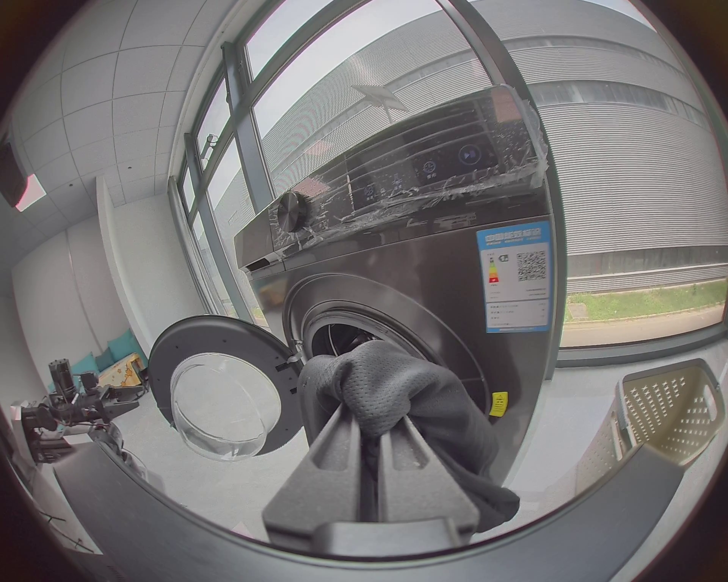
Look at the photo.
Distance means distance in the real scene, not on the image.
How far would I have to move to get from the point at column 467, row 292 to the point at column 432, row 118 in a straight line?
174 millimeters

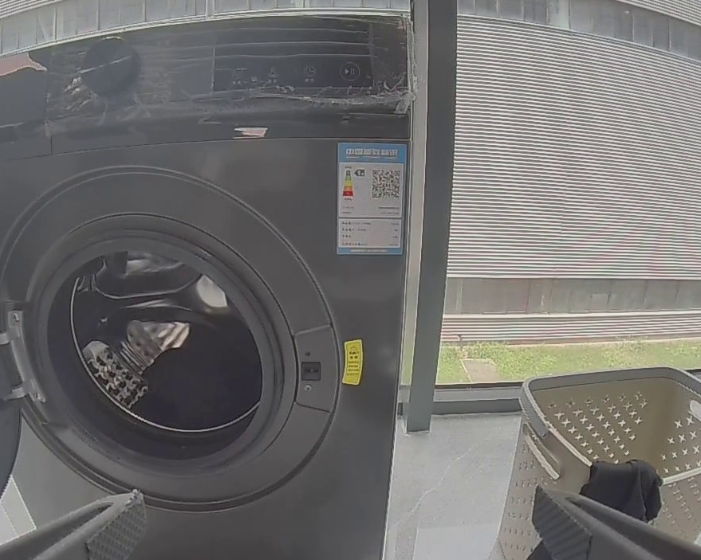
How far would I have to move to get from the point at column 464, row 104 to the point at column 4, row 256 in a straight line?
977 millimeters

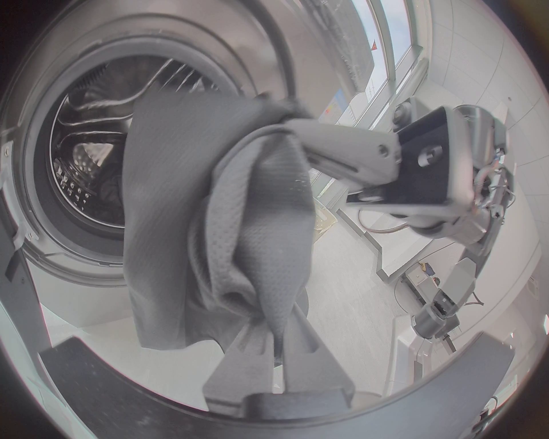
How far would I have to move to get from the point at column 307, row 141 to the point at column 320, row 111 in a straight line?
211 millimeters

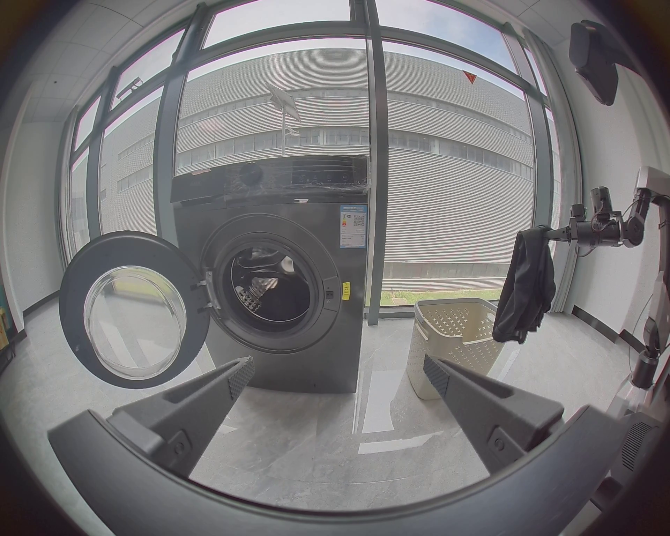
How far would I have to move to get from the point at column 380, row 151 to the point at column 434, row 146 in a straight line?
410 millimeters

